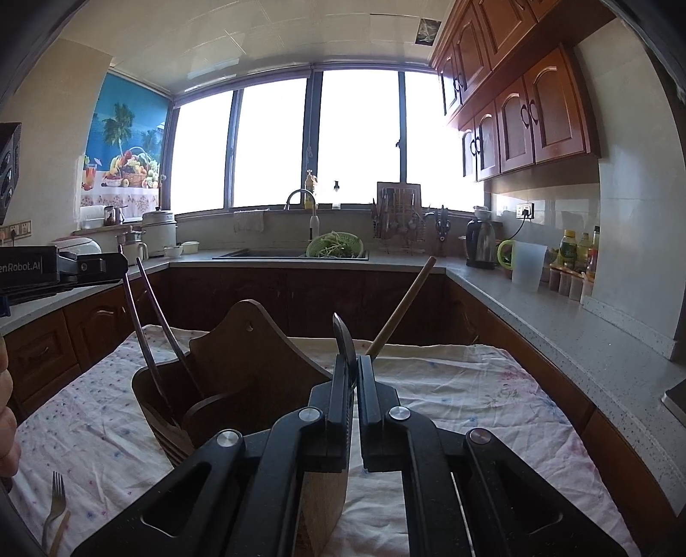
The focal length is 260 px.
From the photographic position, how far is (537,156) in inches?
26.80

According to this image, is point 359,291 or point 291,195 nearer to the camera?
point 359,291

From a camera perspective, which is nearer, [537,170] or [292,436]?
[292,436]

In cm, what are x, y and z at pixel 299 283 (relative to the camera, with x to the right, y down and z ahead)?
(-21.9, -4.8, 117.5)

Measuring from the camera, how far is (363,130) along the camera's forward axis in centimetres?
164.1

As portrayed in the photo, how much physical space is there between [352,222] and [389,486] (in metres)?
1.545

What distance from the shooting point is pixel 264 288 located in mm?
1195

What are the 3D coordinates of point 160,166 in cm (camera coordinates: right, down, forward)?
(-163.9, -111.7, 166.3)

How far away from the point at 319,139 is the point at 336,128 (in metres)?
0.151

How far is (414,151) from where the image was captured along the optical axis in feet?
5.416

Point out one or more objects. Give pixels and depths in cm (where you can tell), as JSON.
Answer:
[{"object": "wooden stick", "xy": [407, 304]}, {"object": "fork", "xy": [55, 493]}, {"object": "wooden utensil holder", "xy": [240, 355], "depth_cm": 16.4}, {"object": "flowered cloth", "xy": [451, 399], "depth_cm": 33.2}, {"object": "flat metal utensil handle", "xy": [343, 338], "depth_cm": 12.1}]

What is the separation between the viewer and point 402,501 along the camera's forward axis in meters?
0.183

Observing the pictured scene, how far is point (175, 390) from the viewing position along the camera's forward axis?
160mm

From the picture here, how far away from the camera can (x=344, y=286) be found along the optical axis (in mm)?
1164

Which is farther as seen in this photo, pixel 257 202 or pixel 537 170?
pixel 257 202

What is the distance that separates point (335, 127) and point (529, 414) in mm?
1975

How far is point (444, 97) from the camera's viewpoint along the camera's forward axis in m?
1.319

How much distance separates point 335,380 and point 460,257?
155.3cm
